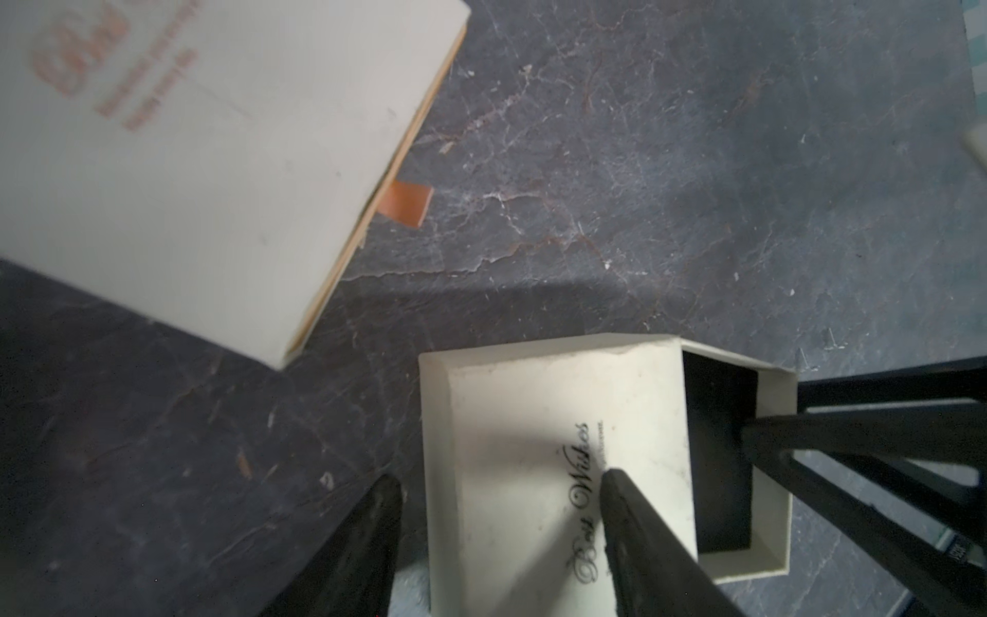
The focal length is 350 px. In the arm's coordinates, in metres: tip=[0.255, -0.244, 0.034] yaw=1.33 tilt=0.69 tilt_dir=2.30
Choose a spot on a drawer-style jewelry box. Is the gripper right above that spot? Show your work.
Drawer-style jewelry box: pixel (533, 454)
Spot straight below the gripper: (497, 494)
Error right in the picture ≈ 0.005 m
Error up in the picture ≈ 0.013 m
Picture right, in the arm's axes = (cos(yaw), sin(yaw)) = (cos(1.33), sin(1.33)) = (0.238, 0.971)
Picture up, in the arm's axes = (-sin(yaw), cos(yaw)) = (-0.971, 0.238)
Move = error right * picture right + error up * picture up = 0.005 * (0.238, 0.971) + 0.013 * (-0.971, 0.238) = (-0.011, 0.008) m
Target = tip + move = (0.255, -0.244) + (-0.011, 0.008) = (0.244, -0.236) m
Length of the move = sqrt((-0.011)^2 + 0.008^2) = 0.014 m
Lined up (within 0.02 m)? 0.014 < 0.02, so yes
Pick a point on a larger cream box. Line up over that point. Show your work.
Larger cream box: pixel (186, 160)
Spot straight below the gripper: (497, 494)
Error right in the picture ≈ -0.067 m
Error up in the picture ≈ 0.071 m
Picture right, in the arm's axes = (cos(yaw), sin(yaw)) = (cos(1.33), sin(1.33)) = (0.238, 0.971)
Picture up, in the arm's axes = (-sin(yaw), cos(yaw)) = (-0.971, 0.238)
Move = error right * picture right + error up * picture up = -0.067 * (0.238, 0.971) + 0.071 * (-0.971, 0.238) = (-0.085, -0.048) m
Target = tip + move = (0.255, -0.244) + (-0.085, -0.048) = (0.170, -0.292) m
Length of the move = sqrt((-0.085)^2 + (-0.048)^2) = 0.098 m
Lined up before moving (within 0.02 m)? 0.098 >= 0.02, so no
